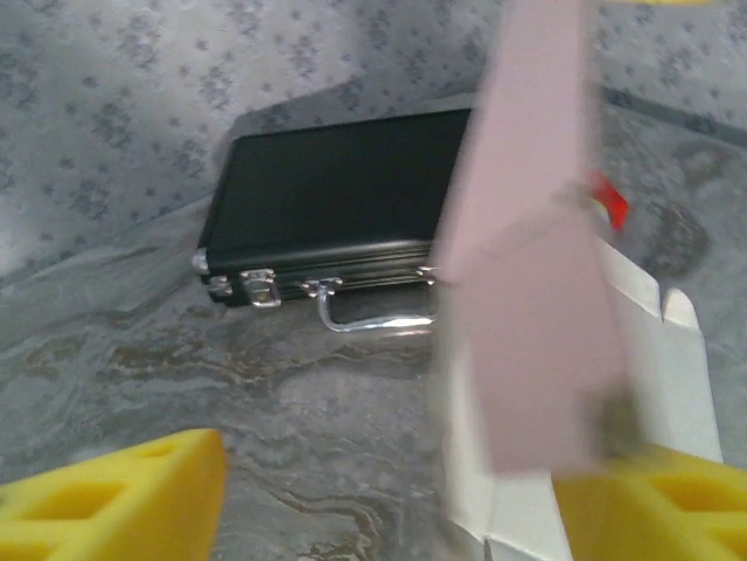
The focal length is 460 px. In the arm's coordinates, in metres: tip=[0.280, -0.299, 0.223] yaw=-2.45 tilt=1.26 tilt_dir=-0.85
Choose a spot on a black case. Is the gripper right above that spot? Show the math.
Black case: pixel (340, 193)
Going straight down, the gripper lands: below the image
Error right in the image ≈ -0.050 m
Error up in the image ≈ 0.301 m
Image right, in the arm's axes = (cos(yaw), sin(yaw)) = (cos(-2.45), sin(-2.45)) = (-0.770, -0.638)
Image up, in the arm's axes = (-sin(yaw), cos(yaw)) = (0.638, -0.770)
Move = error right * image right + error up * image up = -0.050 * (-0.770, -0.638) + 0.301 * (0.638, -0.770) = (0.231, -0.200) m
Target = tip + move = (0.280, -0.299) + (0.231, -0.200) = (0.511, -0.499) m
Length of the move = sqrt(0.231^2 + (-0.200)^2) = 0.306 m
Lined up (within 0.02 m)? 0.306 >= 0.02, so no
